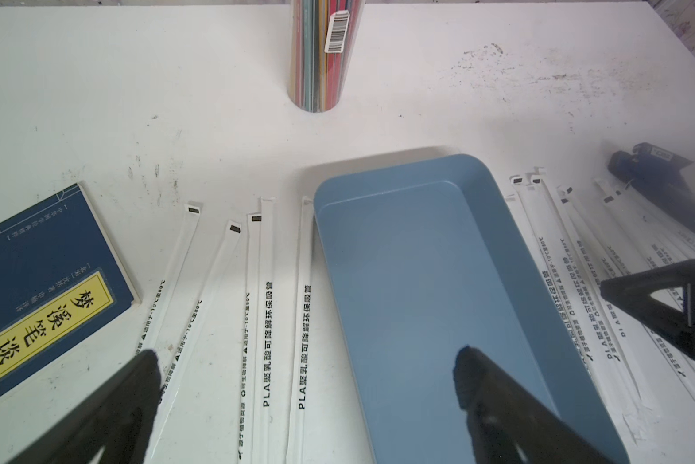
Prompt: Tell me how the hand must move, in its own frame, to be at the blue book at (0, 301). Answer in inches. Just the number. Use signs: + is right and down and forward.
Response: (-9.9, 3.5, 4.5)

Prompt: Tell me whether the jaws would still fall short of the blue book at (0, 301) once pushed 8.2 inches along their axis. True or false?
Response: false

